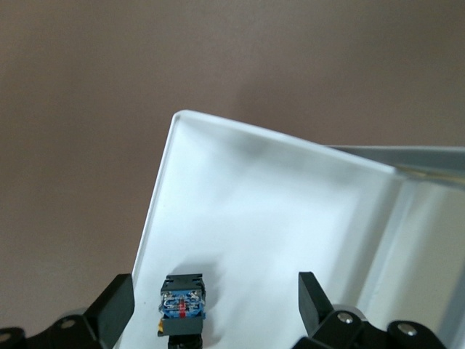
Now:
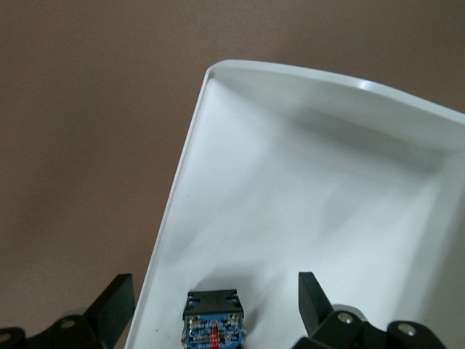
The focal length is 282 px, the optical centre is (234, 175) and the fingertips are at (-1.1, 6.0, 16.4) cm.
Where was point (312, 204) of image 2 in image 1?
[259, 212]
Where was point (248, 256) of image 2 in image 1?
[210, 249]
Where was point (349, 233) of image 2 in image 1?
[288, 233]
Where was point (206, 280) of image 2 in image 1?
[180, 266]
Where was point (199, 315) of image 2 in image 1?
[170, 291]
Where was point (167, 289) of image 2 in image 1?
[152, 273]
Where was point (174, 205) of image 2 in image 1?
[154, 212]
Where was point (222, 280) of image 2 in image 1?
[192, 266]
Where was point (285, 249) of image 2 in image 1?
[239, 244]
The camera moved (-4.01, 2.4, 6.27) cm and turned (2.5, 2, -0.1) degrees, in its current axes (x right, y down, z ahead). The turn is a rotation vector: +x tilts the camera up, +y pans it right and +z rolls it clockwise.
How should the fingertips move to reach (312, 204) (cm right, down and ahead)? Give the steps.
Match in image 1: (259, 212)
Lens distortion: small
With the camera's turn undone = (259, 212) rotated by (-2.5, -2, 0.1) degrees = (249, 225)
Disparity in x = 249 - 312 = -63 px
Pixels from centre = 249 - 234 = 15 px
Depth = (focal length · move right - pixels from centre · move ahead) / disparity = (282 · (-4.01) - 15 · 6.27) / (-63) = (-1130.82 - 94.05) / (-63) = -1224.87 / (-63) = 19.4 cm
Right of the camera = (x - centre x) · depth / focal length = (312 - 234) · 19.4 / 282 = 5.4 cm
Down from the camera = (y - centre y) · depth / focal length = (204 - 175) · 19.4 / 282 = 2.0 cm
Offset = (right, down, depth) - fingertips = (5.4, 2.0, 19.4) - (-1.1, 6.0, 16.4) = (6.5, -4.0, 3.0) cm
Between the fingers? no
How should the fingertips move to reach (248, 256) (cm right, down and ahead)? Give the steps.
Match in image 1: (210, 249)
Lens distortion: small
With the camera's turn undone = (210, 249) rotated by (-2.5, -2, 0.1) degrees = (200, 263)
Disparity in x = 200 - 248 = -48 px
Pixels from centre = 200 - 234 = -34 px
Depth = (focal length · move right - pixels from centre · move ahead) / disparity = (282 · (-4.01) - (-34) · 6.27) / (-48) = (-1130.82 - (-213.18)) / (-48) = -917.64 / (-48) = 19.1 cm
Right of the camera = (x - centre x) · depth / focal length = (248 - 234) · 19.1 / 282 = 0.9 cm
Down from the camera = (y - centre y) · depth / focal length = (256 - 175) · 19.1 / 282 = 5.5 cm
Offset = (right, down, depth) - fingertips = (0.9, 5.5, 19.1) - (-1.1, 6.0, 16.4) = (2.0, -0.5, 2.7) cm
Between the fingers? no
